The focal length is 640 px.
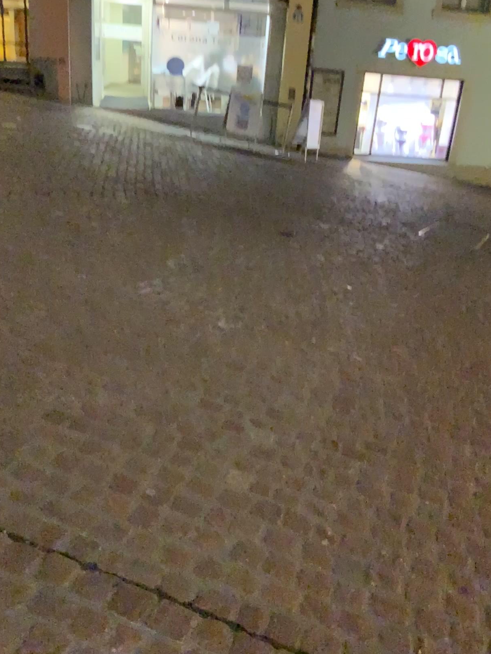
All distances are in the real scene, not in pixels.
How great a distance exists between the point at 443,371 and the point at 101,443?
1922 mm

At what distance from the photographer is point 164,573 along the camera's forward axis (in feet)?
5.69

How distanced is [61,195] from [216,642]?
401 cm

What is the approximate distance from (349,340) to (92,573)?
218cm

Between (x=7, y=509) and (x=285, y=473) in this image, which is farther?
(x=285, y=473)

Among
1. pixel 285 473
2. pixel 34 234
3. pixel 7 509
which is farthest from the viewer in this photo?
pixel 34 234

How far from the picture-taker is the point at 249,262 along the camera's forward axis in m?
4.59

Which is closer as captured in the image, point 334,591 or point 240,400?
point 334,591

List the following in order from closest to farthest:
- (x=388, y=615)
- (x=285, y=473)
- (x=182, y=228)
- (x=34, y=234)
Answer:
1. (x=388, y=615)
2. (x=285, y=473)
3. (x=34, y=234)
4. (x=182, y=228)

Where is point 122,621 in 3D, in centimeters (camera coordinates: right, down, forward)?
(-30, 71, 157)

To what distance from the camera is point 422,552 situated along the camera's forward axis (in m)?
1.99

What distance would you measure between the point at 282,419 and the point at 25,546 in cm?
117

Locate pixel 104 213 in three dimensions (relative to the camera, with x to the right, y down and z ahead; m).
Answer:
(-1.05, -0.85, 4.76)

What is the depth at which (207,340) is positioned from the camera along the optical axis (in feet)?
10.6

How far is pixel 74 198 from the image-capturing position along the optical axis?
4.88 metres

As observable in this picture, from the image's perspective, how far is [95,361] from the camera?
9.31 ft

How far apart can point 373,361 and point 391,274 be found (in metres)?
1.76

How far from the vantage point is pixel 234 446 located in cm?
238

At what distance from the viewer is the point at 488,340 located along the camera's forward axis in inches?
154

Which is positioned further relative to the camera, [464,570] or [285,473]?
[285,473]

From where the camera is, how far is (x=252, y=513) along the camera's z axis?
2.04 metres

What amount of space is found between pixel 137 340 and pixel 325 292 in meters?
1.61

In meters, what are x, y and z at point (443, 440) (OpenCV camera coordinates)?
(0.83, 0.47, 2.68)
